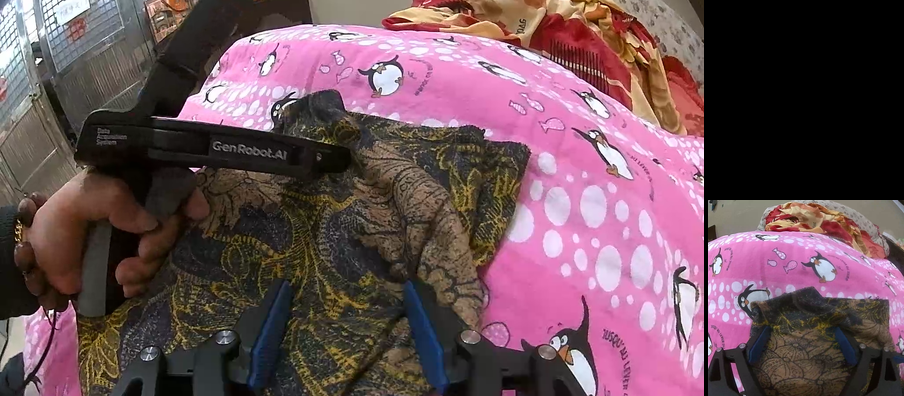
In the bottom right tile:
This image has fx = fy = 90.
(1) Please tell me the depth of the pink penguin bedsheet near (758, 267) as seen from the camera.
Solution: Approx. 114 mm.
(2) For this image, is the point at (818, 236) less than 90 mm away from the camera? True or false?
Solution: False.
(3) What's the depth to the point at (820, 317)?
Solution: Approx. 104 mm.
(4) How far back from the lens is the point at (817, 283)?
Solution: Approx. 128 mm.
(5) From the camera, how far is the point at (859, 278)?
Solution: Approx. 140 mm.
